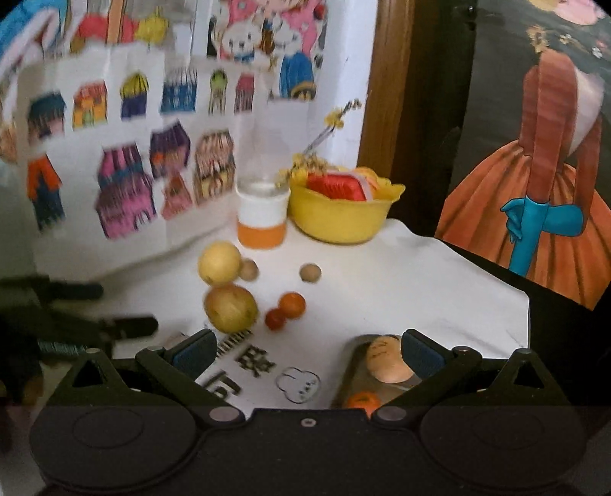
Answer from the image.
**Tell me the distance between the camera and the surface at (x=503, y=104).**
About 19.8 inches from the camera.

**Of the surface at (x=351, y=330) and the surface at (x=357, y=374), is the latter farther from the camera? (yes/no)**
No

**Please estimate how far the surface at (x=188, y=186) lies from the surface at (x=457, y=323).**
I get 16.1 inches.

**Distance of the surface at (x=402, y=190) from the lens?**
The surface at (x=402, y=190) sits about 18.5 inches away.

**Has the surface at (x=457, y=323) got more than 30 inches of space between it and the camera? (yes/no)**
No

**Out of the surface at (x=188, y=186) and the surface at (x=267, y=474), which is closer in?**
Looks like the surface at (x=267, y=474).

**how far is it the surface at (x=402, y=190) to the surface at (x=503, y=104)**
Roughly 16.5 inches in a straight line.

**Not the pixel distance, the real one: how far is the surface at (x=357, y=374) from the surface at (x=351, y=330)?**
The distance is about 2.6 inches.

